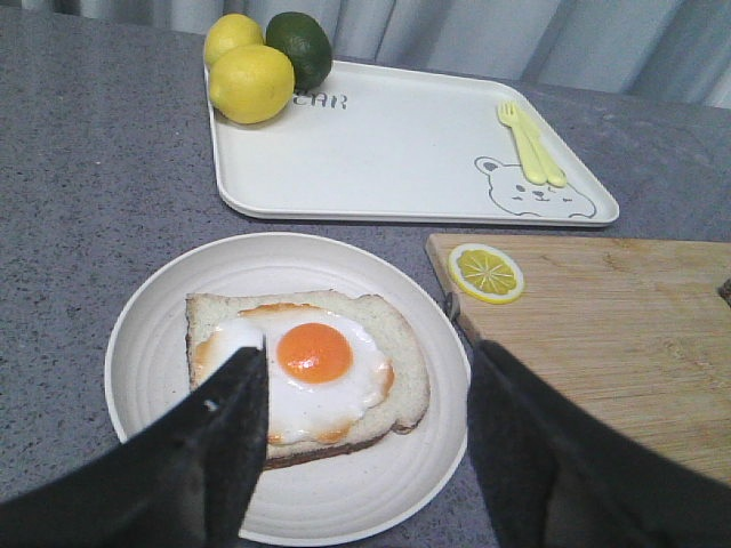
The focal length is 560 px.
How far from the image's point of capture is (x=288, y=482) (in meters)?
0.282

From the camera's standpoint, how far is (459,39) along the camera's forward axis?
0.761 meters

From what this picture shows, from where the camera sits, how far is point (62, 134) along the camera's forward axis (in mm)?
438

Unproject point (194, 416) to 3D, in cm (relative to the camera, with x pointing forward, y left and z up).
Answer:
(8.5, 2.6, -2.5)

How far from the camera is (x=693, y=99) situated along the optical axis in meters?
0.871

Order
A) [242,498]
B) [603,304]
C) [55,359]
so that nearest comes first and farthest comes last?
[242,498], [55,359], [603,304]

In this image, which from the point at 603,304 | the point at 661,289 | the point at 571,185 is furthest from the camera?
the point at 571,185

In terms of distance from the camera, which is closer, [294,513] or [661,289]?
[294,513]

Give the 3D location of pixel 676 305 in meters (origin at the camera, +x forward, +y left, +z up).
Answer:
(0.445, -0.244, -0.045)

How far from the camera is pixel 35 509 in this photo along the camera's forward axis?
0.064 metres

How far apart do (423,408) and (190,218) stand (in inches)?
8.41

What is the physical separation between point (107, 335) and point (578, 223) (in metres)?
0.399

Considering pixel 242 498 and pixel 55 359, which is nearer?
pixel 242 498

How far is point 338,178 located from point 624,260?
0.250 meters

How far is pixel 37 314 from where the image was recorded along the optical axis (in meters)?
0.318

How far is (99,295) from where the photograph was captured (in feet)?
1.109

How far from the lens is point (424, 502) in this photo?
0.869 ft

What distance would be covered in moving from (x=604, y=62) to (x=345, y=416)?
0.724 m

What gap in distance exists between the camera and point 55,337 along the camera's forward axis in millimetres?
311

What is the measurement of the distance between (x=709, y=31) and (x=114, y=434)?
0.905 metres

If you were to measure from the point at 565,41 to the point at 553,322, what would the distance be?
546 millimetres

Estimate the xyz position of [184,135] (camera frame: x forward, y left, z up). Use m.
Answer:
(0.476, 0.154, 0.096)

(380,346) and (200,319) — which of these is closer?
(200,319)
